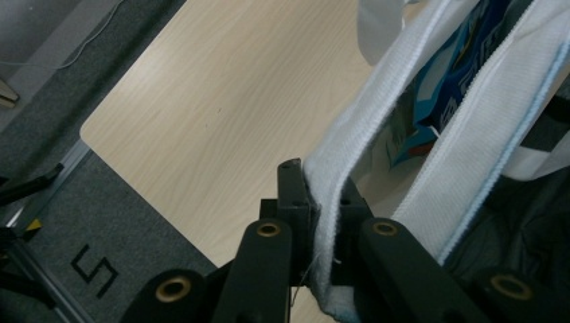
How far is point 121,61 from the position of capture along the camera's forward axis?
1.344 meters

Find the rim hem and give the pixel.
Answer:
(330, 222)

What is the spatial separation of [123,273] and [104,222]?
0.238m

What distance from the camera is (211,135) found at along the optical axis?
47.3cm

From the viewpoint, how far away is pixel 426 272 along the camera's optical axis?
0.059 m

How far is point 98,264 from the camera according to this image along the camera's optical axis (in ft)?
3.989

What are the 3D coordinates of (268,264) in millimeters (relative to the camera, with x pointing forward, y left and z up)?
(62, 4, -22)

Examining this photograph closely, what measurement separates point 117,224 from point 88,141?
34.22 inches

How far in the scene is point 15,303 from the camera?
1.238 m

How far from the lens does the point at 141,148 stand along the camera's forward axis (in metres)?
0.490

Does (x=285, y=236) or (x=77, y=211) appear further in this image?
(x=77, y=211)

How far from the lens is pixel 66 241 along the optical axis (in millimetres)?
1265

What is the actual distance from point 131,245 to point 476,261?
1231 millimetres

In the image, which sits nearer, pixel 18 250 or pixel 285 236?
pixel 285 236

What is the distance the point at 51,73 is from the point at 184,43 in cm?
132.1

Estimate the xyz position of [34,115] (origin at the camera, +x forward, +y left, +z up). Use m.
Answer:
(1.371, 1.189, 0.221)

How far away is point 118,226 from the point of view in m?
1.238

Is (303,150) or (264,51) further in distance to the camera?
(264,51)
